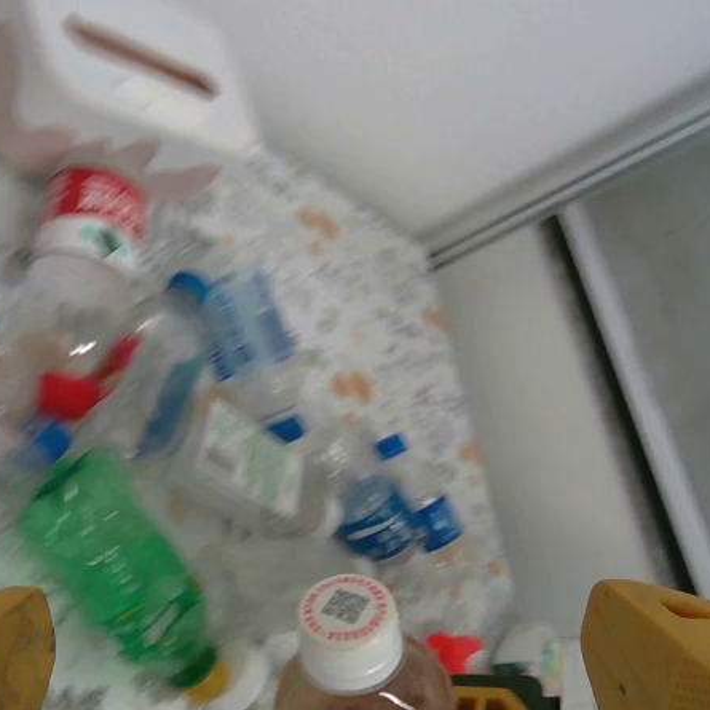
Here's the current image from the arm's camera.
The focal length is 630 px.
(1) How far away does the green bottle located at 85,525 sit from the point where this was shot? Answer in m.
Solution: Approximately 0.312 meters.
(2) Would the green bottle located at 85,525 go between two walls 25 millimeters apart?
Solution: No.
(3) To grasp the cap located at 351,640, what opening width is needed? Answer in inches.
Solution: Approximately 1.2 inches.
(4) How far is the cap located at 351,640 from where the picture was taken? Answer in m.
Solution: Approximately 0.176 meters.
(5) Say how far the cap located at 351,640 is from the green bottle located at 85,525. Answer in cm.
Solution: Approximately 18.2 centimeters.
